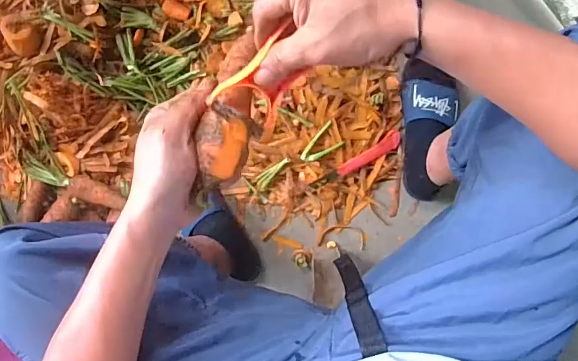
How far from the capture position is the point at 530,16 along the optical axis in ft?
2.414

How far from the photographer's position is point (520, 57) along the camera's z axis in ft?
0.878

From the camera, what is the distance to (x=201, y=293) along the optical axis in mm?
479

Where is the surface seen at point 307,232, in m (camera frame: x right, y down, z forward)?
(0.035, 0.097, 0.829)

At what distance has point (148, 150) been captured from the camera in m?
0.329

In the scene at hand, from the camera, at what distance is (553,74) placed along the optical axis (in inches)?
10.42

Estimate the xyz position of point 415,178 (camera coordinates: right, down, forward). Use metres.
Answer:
(0.224, 0.001, 0.769)

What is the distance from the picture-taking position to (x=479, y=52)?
275 millimetres

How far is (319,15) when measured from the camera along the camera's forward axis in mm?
274

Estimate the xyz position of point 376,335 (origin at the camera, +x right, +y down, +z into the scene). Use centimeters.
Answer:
(8.0, 14.7, 39.4)

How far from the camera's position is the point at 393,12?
270mm

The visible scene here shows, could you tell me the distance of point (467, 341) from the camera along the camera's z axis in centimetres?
37.3
